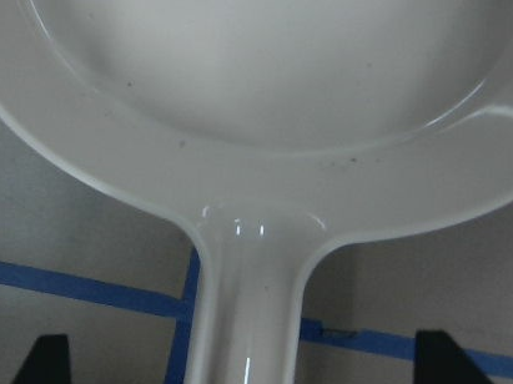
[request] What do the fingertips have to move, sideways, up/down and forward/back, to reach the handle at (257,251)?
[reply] Approximately 0.6 centimetres to the right, 2.4 centimetres up and 1.2 centimetres forward.
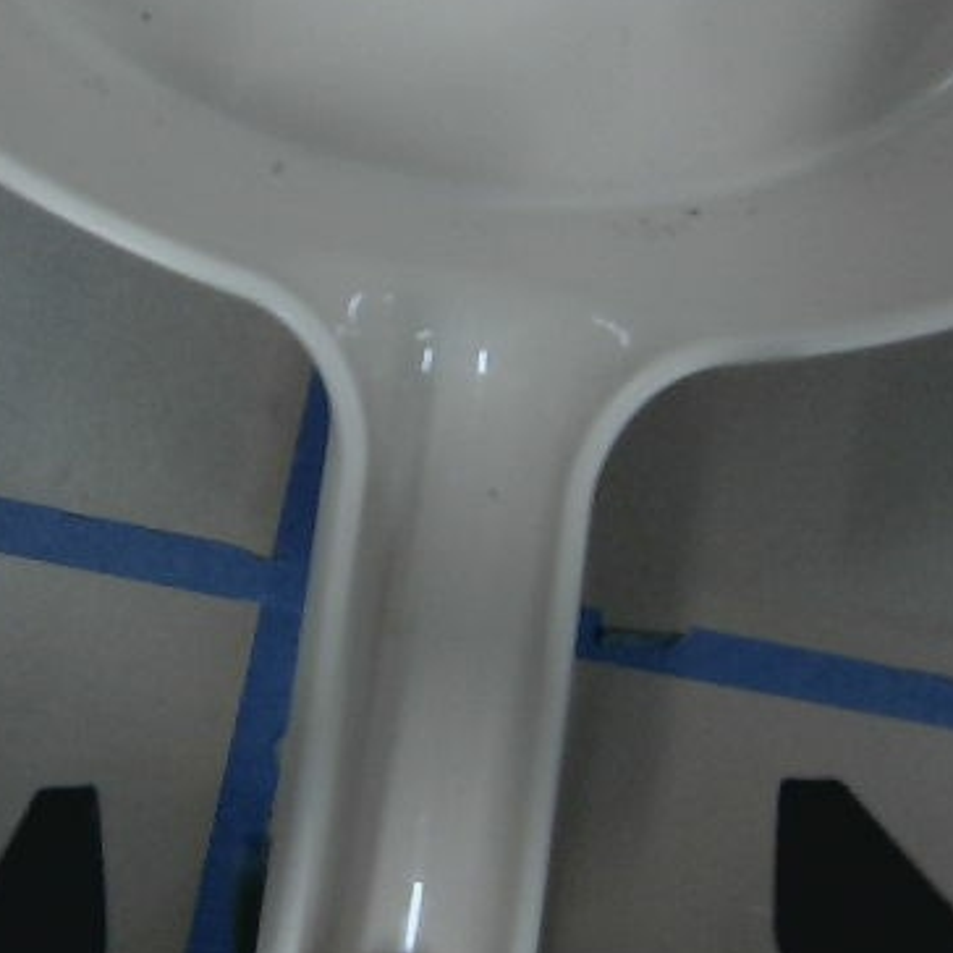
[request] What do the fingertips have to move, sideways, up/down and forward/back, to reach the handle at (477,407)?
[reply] Approximately 0.3 centimetres to the right, 5.7 centimetres up and 1.4 centimetres back.
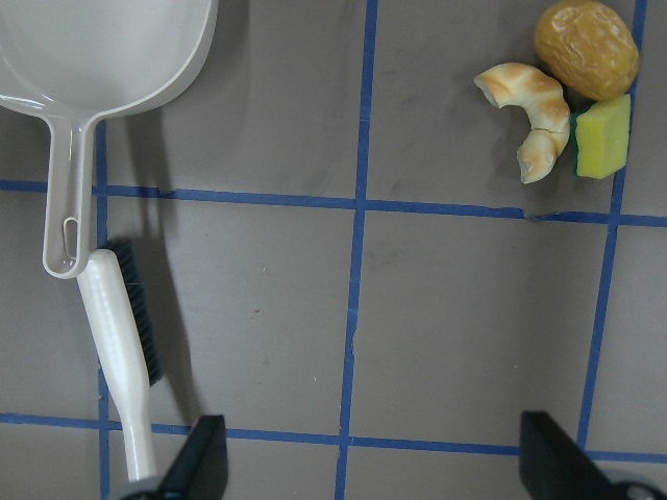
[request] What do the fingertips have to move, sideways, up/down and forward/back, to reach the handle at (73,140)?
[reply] Approximately 22.3 centimetres to the left, 12.3 centimetres up and 23.7 centimetres forward.
